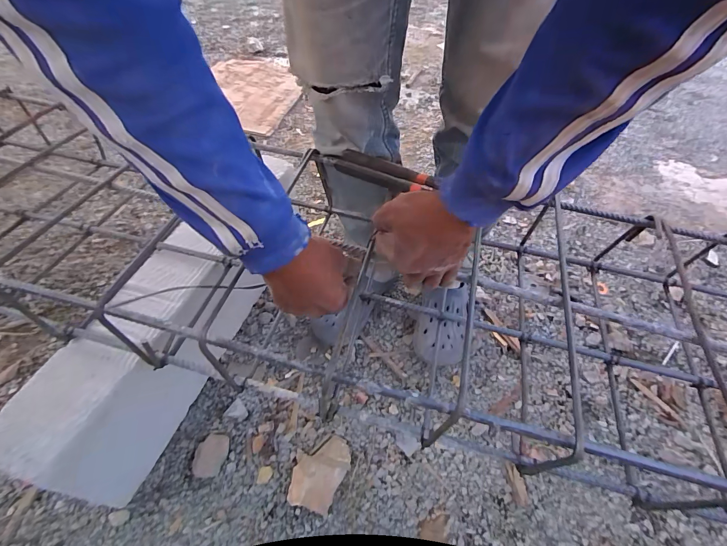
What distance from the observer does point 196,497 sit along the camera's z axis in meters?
0.516

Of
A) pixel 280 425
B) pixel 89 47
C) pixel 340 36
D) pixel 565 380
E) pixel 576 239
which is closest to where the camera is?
pixel 89 47

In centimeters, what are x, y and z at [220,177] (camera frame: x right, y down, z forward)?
(-10.3, -6.9, 25.8)

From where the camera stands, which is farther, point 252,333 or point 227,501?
point 252,333

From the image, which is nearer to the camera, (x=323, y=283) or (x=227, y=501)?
(x=323, y=283)

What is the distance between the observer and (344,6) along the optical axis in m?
0.382

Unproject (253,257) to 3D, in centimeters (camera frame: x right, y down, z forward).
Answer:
(-9.2, -1.3, 29.7)

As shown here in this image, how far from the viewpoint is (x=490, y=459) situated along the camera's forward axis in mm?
574

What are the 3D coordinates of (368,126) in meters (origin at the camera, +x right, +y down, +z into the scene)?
(0.007, -0.196, 0.477)

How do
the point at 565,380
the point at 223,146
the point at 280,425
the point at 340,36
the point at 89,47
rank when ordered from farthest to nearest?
the point at 565,380 → the point at 280,425 → the point at 340,36 → the point at 223,146 → the point at 89,47

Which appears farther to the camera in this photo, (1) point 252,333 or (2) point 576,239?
(2) point 576,239

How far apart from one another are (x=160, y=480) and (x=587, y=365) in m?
0.766

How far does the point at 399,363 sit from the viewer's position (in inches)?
26.15

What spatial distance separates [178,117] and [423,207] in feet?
0.639

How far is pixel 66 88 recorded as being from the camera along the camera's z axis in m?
0.197

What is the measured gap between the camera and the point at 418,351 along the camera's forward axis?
2.162 ft

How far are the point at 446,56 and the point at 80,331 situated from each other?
0.572m

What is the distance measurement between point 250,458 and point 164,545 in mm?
142

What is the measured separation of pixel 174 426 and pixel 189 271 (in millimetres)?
252

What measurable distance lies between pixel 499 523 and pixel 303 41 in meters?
0.706

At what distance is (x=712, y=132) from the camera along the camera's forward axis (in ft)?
4.289

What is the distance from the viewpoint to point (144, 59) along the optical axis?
0.676 ft

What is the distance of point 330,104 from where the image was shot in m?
0.452
